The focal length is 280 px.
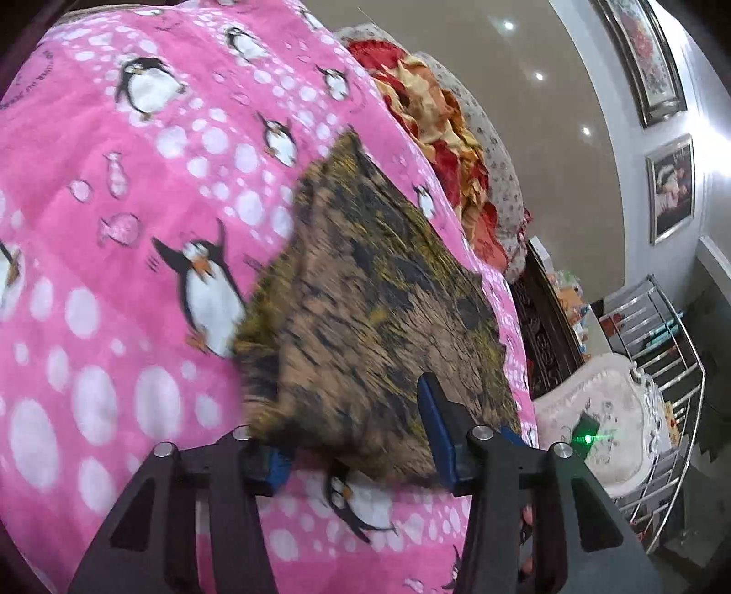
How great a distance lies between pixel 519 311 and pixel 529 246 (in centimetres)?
39.8

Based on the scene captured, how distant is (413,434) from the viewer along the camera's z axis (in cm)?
13.9

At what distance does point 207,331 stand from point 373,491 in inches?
4.36

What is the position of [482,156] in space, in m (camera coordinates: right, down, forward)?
(0.422, -0.538, 0.854)

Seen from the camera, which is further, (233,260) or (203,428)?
(233,260)

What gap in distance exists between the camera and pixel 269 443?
74 millimetres

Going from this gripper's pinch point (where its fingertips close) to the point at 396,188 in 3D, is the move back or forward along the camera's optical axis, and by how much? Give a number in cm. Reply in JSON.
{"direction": "forward", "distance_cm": 14.8}

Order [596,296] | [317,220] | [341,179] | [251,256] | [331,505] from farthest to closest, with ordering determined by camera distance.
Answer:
1. [596,296]
2. [341,179]
3. [317,220]
4. [251,256]
5. [331,505]

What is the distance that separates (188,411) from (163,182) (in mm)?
93

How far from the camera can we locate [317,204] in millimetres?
161

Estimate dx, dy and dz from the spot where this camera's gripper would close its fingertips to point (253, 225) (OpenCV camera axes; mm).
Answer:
(-57, -75, 1)

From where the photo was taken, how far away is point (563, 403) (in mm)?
694

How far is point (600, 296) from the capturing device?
1761 mm

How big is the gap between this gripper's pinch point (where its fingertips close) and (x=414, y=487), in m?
0.09

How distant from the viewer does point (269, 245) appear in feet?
0.45

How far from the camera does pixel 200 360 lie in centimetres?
8.6

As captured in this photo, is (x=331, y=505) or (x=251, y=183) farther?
(x=251, y=183)

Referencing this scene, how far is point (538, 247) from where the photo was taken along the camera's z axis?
4.587 ft

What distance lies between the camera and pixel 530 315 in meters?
1.27

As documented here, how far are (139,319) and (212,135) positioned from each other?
0.361ft

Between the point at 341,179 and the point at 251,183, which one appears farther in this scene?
the point at 341,179

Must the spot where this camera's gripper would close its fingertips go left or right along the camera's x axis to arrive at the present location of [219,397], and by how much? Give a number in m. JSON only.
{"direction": "left", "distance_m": 0.051}

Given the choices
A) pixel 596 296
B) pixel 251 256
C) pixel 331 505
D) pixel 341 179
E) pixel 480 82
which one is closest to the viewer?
pixel 331 505

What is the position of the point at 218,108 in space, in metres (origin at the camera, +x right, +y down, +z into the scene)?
(-0.091, -0.121, 0.126)

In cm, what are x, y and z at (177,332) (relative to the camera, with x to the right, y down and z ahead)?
(-6.5, 0.9, 8.2)

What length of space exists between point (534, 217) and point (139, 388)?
5.592 ft

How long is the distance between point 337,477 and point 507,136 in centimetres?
141.0
